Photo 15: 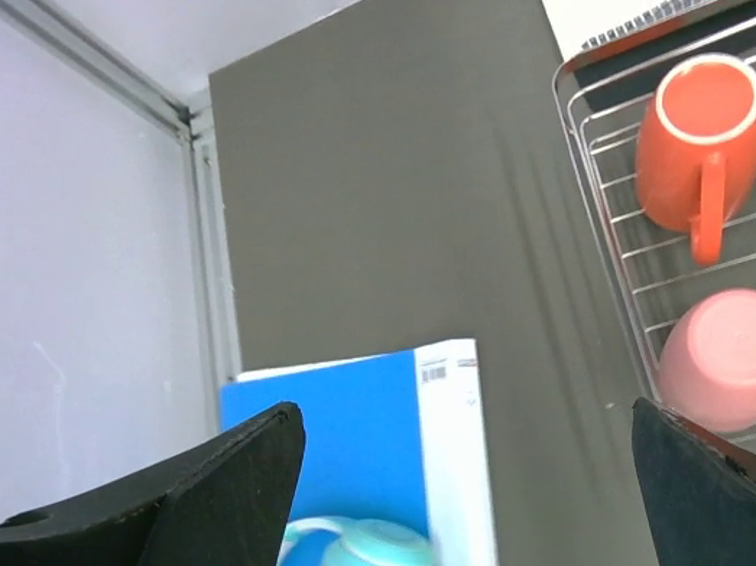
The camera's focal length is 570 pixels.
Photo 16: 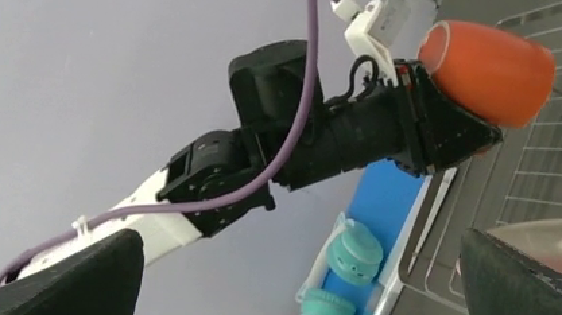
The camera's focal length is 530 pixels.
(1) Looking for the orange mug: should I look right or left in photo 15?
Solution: Right.
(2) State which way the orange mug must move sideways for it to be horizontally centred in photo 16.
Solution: Left.
